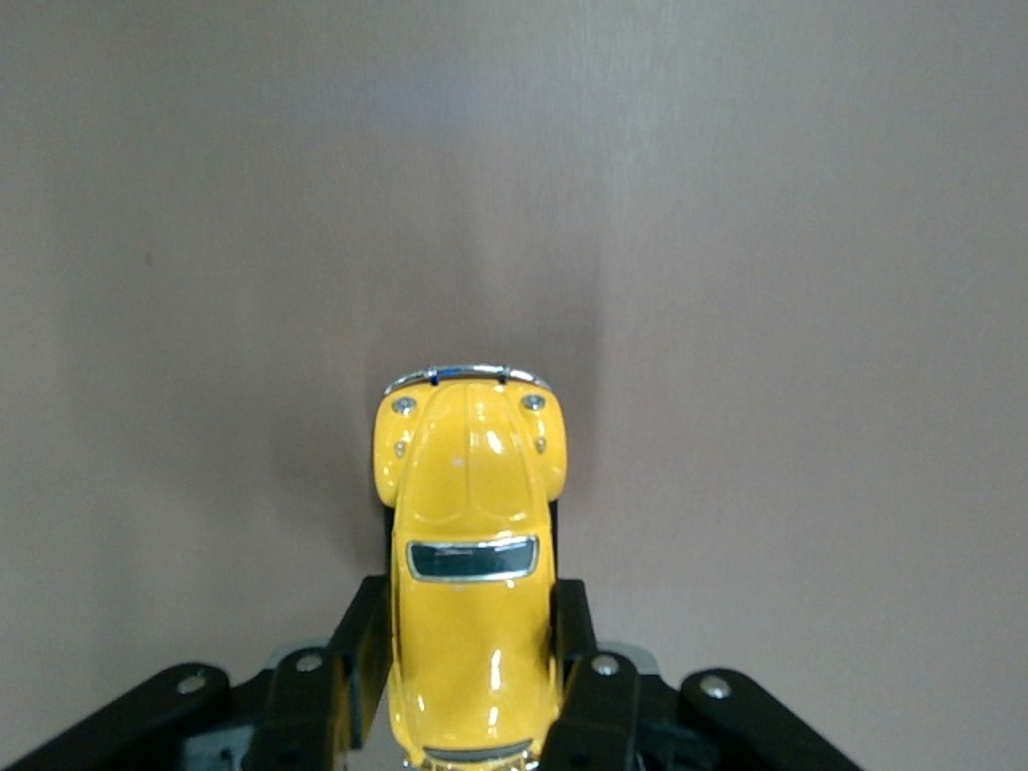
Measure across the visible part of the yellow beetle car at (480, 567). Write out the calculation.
Actual size ≈ 3.5 cm
Edges: (391, 567), (554, 567)
Size in pixels = 554 - 391 = 163 px
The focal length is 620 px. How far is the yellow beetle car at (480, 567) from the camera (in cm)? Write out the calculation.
Depth = focal length * actual size / size in pixels = 620 * 3.5 / 163 = 13.3 cm
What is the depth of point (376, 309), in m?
0.155
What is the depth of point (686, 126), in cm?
15.5
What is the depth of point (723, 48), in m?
0.153
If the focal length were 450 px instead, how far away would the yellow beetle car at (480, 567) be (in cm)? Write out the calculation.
Depth = focal length * actual size / size in pixels = 450 * 3.5 / 163 = 9.7 cm
